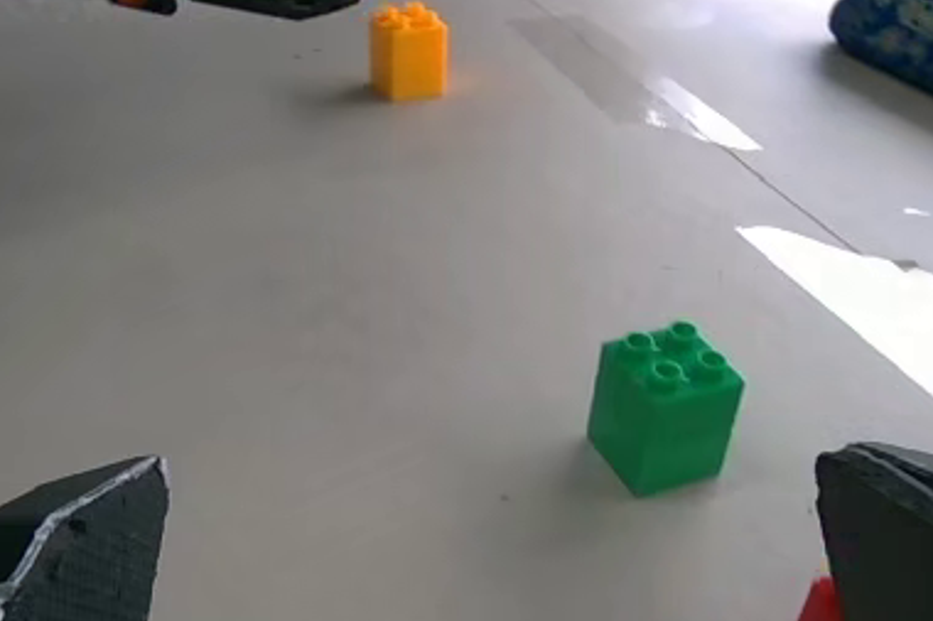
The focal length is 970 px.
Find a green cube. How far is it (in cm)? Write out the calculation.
Position in the image: (666, 403)
Edge pixels: (651, 493), (678, 323)
Span in the image = sqrt((678 - 651)^2 + (493 - 323)^2) = 172 px
Physical span: about 5.1 cm
Depth = focal length * physical span / span in the image = 970 * 5.1 / 172 = 28.8 cm
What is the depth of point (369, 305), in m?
0.359
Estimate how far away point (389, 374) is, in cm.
32.9
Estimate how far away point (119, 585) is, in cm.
8.8
